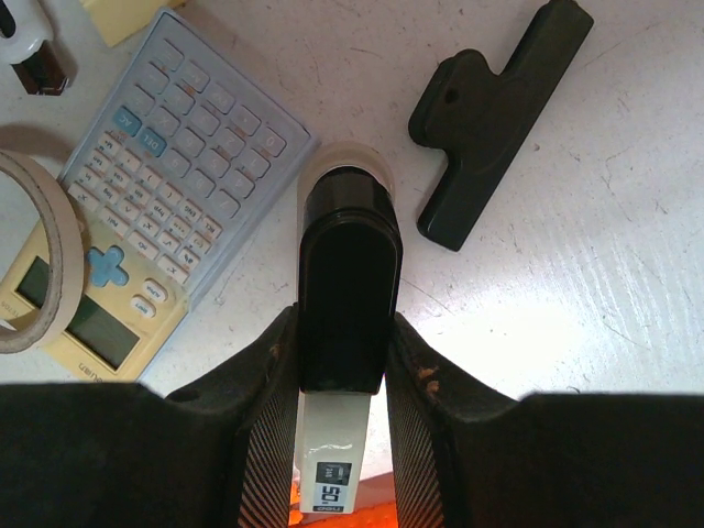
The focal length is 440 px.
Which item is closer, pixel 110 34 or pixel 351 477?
pixel 351 477

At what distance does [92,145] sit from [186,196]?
45 millimetres

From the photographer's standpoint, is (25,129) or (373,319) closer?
(373,319)

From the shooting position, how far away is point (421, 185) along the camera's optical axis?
184mm

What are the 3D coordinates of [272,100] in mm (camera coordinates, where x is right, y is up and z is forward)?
(-31, 66, 170)

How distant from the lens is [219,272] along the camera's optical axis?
0.623 ft

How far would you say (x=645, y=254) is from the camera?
180 mm

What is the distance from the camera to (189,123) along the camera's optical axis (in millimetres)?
174

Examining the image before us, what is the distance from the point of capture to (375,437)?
213 mm

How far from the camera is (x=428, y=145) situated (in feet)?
0.555

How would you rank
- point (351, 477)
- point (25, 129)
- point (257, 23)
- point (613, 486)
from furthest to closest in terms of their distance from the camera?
point (25, 129) > point (257, 23) > point (351, 477) > point (613, 486)

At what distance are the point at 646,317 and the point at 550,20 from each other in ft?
0.418

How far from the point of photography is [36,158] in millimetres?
200

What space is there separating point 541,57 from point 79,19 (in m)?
0.189

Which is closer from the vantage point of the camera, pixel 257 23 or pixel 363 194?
pixel 363 194

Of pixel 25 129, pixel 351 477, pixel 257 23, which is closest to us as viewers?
pixel 351 477

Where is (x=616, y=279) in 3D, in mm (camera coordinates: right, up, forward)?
(113, -5, 184)

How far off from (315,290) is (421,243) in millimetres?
79

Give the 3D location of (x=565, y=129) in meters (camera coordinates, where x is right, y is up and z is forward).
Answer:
(0.086, 0.056, 0.173)

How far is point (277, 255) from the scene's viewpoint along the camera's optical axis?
0.650ft

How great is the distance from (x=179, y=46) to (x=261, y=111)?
0.040 metres

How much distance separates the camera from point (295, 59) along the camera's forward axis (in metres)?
0.179

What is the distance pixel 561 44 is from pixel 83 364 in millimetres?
247
